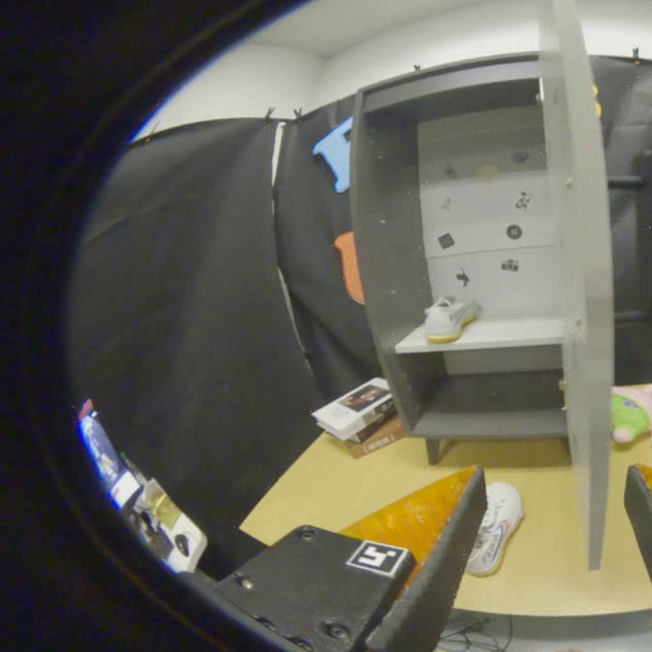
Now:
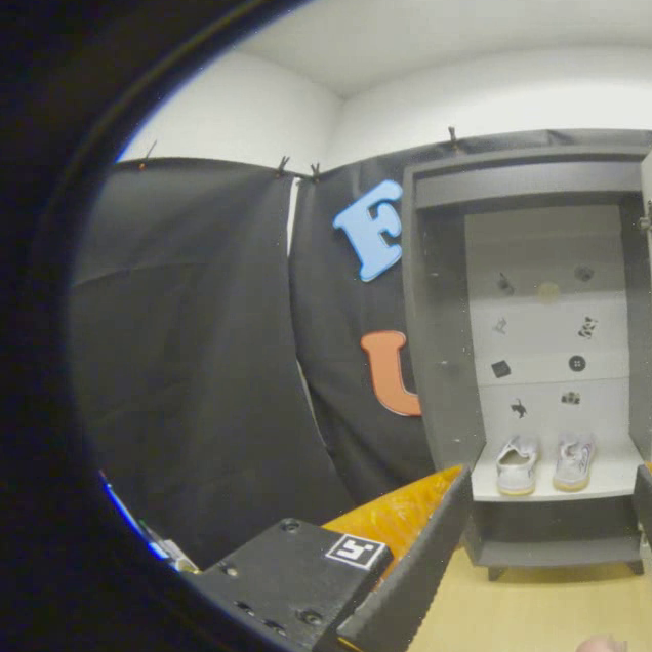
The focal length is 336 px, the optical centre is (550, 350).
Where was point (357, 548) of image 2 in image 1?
on the gripper
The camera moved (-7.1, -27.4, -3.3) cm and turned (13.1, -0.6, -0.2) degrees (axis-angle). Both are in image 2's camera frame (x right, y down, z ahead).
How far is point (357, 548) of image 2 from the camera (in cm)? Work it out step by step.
In image 1: it moves with the camera, so can't triangulate
Depth ≈ 6.6 cm
